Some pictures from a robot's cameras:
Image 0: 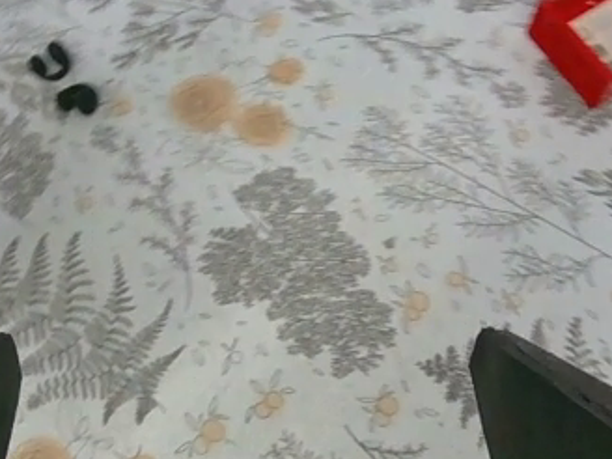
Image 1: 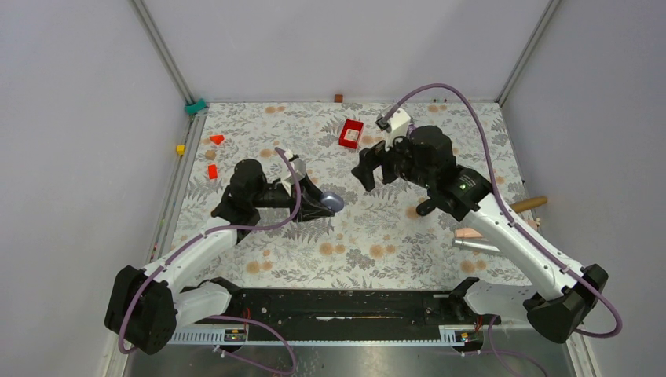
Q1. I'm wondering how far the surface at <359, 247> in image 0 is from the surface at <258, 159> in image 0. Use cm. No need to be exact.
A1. 8 cm

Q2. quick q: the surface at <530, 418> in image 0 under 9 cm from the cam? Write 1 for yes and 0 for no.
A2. 0

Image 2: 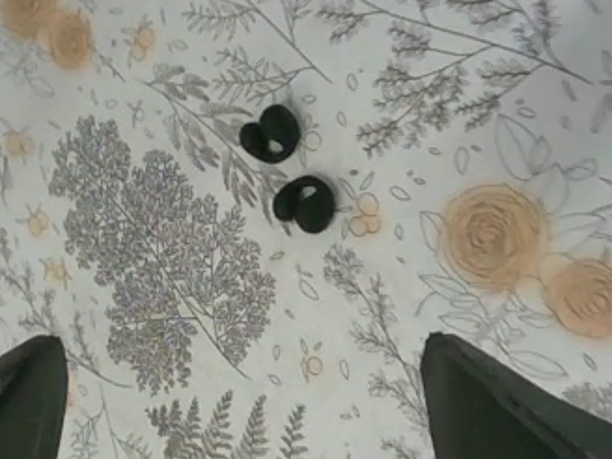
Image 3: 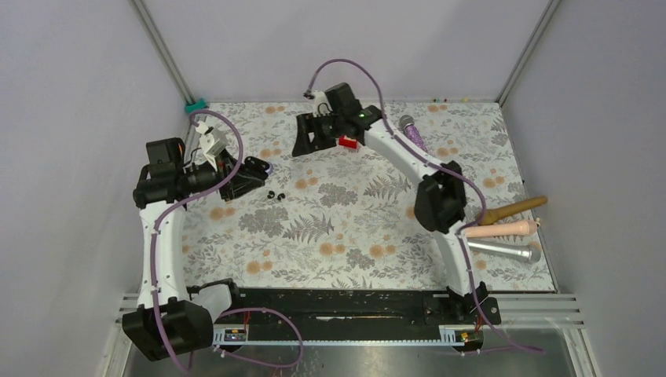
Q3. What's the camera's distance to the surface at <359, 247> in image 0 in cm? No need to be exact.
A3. 46 cm

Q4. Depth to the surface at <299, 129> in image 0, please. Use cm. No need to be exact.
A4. 49 cm

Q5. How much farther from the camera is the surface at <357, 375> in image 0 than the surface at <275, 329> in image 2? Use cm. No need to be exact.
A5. 9 cm

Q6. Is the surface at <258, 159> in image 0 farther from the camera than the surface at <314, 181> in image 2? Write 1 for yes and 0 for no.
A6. 1

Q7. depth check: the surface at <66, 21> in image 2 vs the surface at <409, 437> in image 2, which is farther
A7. the surface at <66, 21> in image 2

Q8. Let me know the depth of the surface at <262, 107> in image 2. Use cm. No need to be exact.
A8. 35 cm

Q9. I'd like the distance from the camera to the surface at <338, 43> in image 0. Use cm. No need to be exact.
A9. 51 cm

